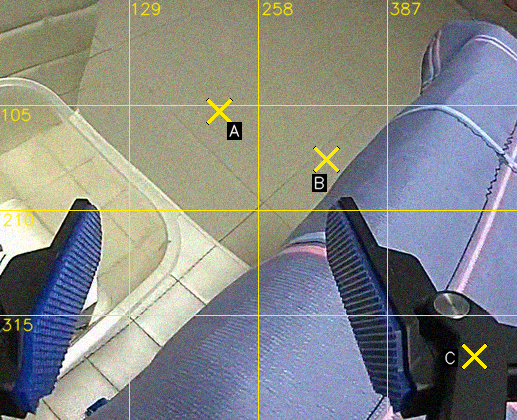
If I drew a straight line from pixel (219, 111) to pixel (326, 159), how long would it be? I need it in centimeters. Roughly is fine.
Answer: 32 centimetres.
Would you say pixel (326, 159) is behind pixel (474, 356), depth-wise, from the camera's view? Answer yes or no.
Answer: Yes.
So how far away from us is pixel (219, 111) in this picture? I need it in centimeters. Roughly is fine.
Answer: 129 centimetres.
